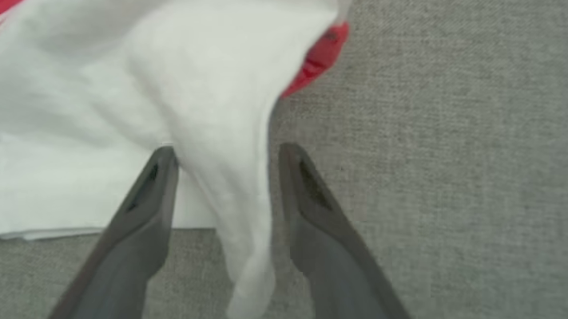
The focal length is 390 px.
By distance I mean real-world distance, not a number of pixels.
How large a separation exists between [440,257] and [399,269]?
0.01 meters

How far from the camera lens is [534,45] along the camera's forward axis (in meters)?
0.13

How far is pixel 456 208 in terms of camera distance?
0.389 ft

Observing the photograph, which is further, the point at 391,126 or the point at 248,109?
the point at 391,126

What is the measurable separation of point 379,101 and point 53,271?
0.11 m

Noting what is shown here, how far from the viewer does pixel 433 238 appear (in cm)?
11.8

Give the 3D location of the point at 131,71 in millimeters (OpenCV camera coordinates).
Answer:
(-45, -26, 109)

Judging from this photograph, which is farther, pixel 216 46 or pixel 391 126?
pixel 391 126

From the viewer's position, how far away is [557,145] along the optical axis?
0.12m

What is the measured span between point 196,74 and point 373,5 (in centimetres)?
6.9

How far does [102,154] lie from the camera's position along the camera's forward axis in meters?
0.12

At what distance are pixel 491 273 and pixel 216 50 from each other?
93mm

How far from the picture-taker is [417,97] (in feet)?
0.41

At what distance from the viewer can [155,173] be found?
0.10 metres

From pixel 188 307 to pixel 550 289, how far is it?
97 millimetres

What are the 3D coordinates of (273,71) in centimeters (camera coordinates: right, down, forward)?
(-0.2, -1.9, 8.6)

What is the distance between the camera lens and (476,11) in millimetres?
130

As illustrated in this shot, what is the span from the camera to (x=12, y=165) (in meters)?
0.11

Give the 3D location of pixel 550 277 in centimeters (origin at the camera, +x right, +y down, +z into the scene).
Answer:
(6.8, 3.0, 11.7)

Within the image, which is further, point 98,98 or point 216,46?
point 98,98

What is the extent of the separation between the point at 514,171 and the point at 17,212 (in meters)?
0.14
